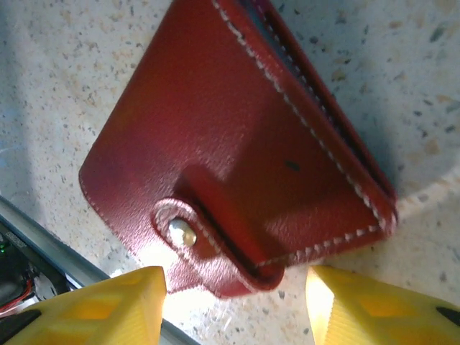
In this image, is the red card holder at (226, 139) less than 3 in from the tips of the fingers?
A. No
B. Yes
B. Yes

